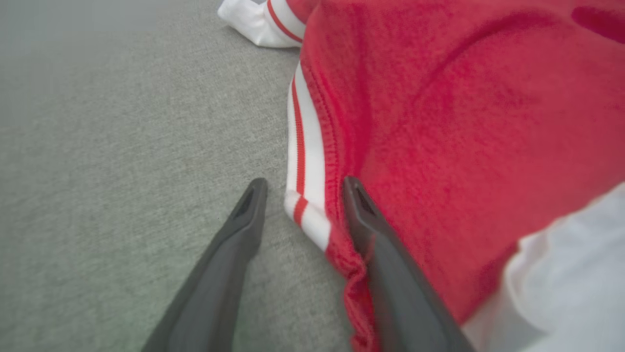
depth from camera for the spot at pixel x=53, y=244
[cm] Roughly 9.0 centimeters.
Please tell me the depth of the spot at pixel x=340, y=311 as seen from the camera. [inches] Roughly 3.0 inches.
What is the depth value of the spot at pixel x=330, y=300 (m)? Roughly 0.078 meters.
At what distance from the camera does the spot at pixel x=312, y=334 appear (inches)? Roughly 2.9 inches.
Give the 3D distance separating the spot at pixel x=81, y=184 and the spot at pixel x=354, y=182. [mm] Roughly 122 millimeters.
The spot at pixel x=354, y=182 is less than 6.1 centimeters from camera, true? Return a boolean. False
